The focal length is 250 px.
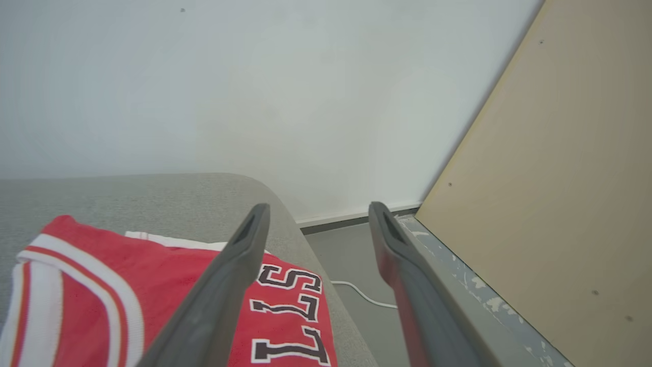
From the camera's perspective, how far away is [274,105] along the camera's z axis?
49.9 cm

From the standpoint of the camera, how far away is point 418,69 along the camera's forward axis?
0.590 m

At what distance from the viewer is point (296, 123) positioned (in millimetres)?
541

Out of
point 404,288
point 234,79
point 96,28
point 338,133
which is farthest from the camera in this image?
point 338,133

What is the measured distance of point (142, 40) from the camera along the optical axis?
1.171 feet

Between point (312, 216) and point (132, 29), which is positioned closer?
point (132, 29)

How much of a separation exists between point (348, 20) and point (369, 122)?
22.2 centimetres

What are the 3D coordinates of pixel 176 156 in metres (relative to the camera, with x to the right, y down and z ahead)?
(-0.284, -0.088, 0.471)

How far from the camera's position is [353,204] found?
0.781 m

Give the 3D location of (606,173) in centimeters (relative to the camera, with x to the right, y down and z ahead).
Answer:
(66.5, -7.1, 56.6)

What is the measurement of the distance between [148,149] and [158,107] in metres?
0.079

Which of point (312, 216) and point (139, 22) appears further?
point (312, 216)

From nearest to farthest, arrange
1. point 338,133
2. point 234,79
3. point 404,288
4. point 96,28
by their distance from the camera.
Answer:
1. point 404,288
2. point 96,28
3. point 234,79
4. point 338,133

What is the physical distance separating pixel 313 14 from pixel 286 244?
15.73 inches

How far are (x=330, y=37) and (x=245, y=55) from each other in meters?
0.163

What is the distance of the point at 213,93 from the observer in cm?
43.9

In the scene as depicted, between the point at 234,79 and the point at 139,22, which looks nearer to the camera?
the point at 139,22

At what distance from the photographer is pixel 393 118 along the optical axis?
64.5cm

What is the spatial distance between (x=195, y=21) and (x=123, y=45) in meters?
0.109

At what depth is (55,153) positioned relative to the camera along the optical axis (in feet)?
1.248

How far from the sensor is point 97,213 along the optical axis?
0.874 ft

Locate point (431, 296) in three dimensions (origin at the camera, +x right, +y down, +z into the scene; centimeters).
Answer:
(2.8, 2.6, 6.8)

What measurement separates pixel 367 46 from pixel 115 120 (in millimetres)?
476
